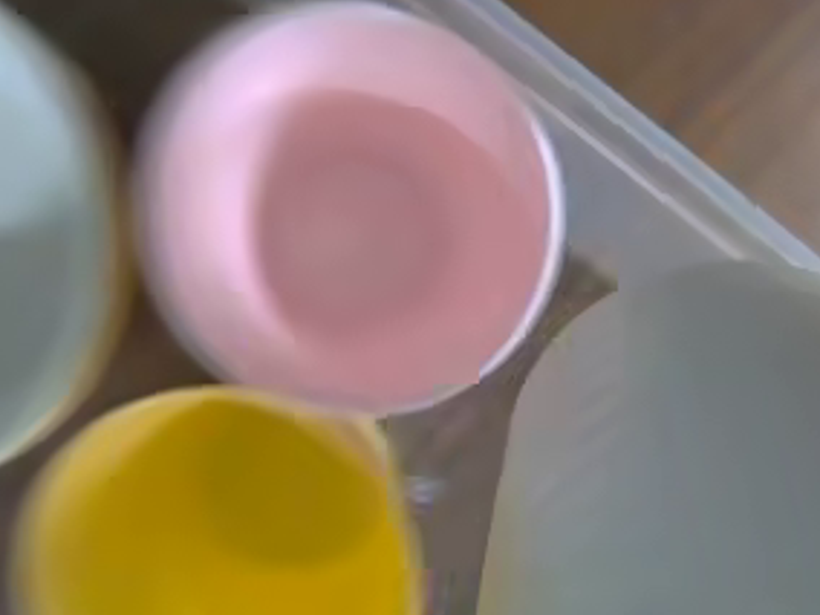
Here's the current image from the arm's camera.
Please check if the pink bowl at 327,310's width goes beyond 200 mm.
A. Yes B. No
B
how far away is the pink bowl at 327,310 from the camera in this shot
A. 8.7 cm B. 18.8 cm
B
